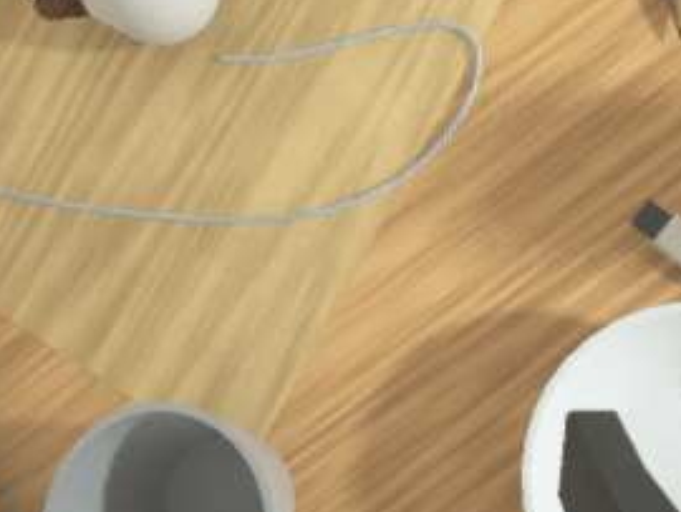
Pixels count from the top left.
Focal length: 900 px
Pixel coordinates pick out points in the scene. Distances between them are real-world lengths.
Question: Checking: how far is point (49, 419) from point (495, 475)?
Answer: approx. 20.1 cm

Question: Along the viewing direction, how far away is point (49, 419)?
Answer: approx. 41.7 cm

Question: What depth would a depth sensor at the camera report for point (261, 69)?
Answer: approx. 42.1 cm

